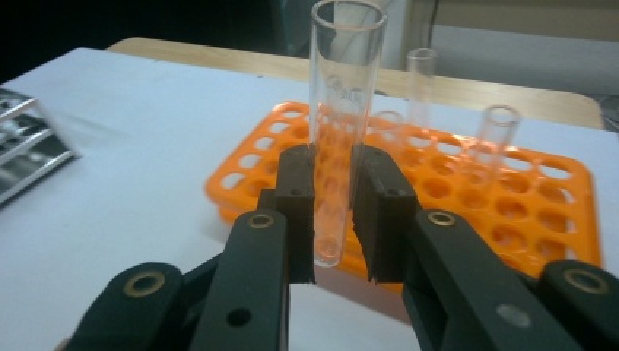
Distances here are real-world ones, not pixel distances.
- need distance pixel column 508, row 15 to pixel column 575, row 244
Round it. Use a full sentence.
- Going straight from pixel column 508, row 15 to pixel column 575, row 244 covers 139 centimetres.
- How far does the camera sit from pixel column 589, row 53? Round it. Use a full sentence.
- Pixel column 589, row 53 sits 167 centimetres from the camera.
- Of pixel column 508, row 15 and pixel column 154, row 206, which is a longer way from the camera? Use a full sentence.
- As for pixel column 508, row 15 and pixel column 154, row 206, the farther away is pixel column 508, row 15.
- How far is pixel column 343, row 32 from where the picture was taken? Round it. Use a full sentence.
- In this image, the depth of pixel column 343, row 32 is roughly 6 centimetres.
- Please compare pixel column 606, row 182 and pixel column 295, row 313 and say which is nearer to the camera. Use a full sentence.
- In the depth comparison of pixel column 606, row 182 and pixel column 295, row 313, the closer one is pixel column 295, row 313.
